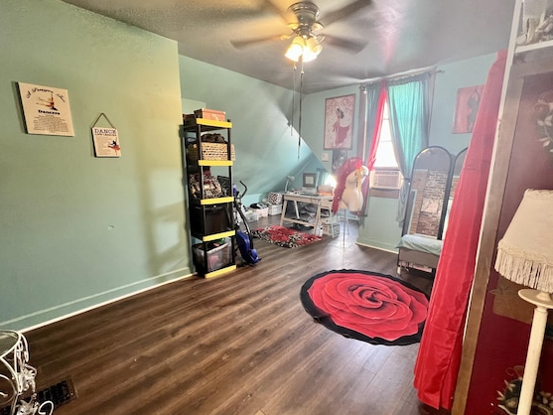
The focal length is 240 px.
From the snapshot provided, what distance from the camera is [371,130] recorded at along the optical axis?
12.2 feet

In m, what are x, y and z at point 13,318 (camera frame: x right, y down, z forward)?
(-2.06, 0.87, 2.01)

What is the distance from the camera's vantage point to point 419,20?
6.69 feet

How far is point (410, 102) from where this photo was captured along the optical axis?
330cm

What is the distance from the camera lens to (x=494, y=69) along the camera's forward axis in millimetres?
1016

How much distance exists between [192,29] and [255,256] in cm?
253

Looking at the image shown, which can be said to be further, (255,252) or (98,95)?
(255,252)

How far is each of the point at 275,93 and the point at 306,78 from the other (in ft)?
2.27

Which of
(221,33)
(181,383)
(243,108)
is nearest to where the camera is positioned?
(181,383)

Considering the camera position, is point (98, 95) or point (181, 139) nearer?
point (98, 95)

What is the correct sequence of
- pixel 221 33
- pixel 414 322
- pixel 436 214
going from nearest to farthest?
pixel 414 322
pixel 221 33
pixel 436 214

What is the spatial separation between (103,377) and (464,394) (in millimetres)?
2042

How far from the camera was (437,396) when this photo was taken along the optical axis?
1233 mm

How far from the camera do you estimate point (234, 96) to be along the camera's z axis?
3900 mm

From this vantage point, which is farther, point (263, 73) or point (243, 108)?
point (243, 108)

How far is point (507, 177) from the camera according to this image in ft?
3.00

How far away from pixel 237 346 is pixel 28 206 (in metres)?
1.97

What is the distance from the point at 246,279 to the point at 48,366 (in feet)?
5.52

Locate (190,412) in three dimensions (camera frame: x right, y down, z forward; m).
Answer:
(-0.47, 1.13, 1.34)

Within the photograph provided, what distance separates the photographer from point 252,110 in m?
4.29

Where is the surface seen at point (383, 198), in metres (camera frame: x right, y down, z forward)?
(1.69, -0.14, 3.75)

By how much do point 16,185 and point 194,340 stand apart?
1784mm

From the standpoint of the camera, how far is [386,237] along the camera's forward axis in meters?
3.75
